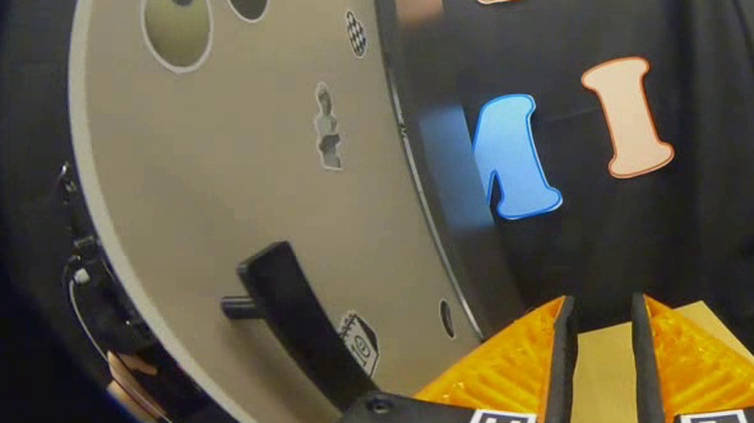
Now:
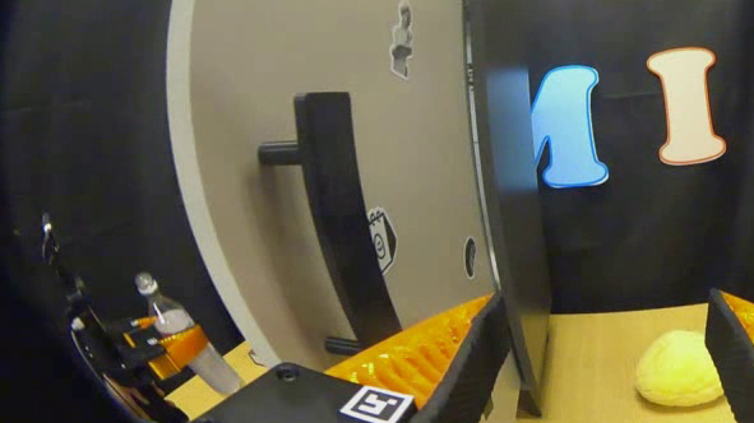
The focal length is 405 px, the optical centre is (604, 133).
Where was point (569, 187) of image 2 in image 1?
[526, 217]
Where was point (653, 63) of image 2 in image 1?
[588, 79]
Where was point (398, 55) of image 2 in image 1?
[326, 147]
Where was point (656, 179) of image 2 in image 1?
[610, 192]
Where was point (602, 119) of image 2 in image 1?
[546, 143]
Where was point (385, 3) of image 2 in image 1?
[300, 93]
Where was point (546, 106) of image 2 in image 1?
[487, 140]
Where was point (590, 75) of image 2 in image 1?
[526, 103]
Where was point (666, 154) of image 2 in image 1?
[616, 169]
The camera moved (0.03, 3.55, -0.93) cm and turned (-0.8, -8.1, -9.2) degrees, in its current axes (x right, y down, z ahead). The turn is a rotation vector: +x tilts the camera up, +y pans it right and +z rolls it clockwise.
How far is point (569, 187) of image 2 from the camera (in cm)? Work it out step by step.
Same point in image 1: (526, 217)
Lens distortion: too large to triangulate
Estimated depth ≈ 93.3 cm
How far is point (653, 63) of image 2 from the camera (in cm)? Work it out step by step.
Same point in image 1: (588, 79)
Lens distortion: too large to triangulate
Estimated depth ≈ 94.4 cm
